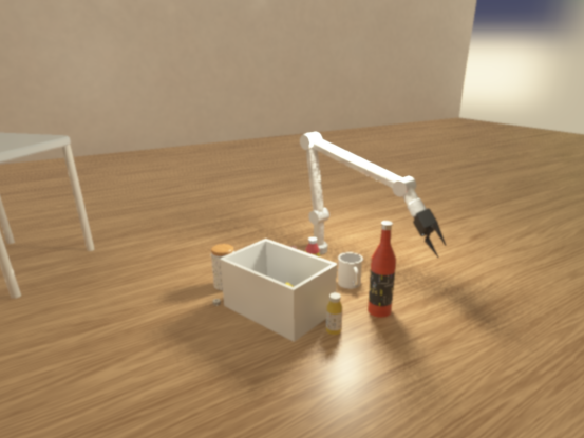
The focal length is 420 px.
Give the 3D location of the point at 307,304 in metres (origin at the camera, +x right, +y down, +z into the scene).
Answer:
(0.046, 0.247, 1.172)

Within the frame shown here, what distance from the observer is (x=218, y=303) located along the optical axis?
134.8cm

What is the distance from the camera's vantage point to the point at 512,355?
108.1cm

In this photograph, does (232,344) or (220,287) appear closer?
(232,344)

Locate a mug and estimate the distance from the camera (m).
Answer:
[350, 270], 1.414 m

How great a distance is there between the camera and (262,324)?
48.82 inches

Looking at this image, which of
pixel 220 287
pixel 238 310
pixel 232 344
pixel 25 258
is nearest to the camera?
pixel 232 344

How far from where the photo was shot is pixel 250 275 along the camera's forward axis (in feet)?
3.973

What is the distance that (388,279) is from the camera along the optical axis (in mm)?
1220

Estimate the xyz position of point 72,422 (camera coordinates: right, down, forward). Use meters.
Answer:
(-0.481, 0.450, 0.913)

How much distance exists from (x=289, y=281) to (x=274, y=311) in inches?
8.70

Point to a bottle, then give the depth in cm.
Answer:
(382, 274), 121.5 cm

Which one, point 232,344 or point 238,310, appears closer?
point 232,344

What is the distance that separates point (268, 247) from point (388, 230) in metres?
0.428

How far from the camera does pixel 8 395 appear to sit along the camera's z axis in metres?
0.999

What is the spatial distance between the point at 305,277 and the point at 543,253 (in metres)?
1.062

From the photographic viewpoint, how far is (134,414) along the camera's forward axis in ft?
3.051

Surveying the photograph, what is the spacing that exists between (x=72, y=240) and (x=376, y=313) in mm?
1379

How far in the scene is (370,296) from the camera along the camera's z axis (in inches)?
49.95
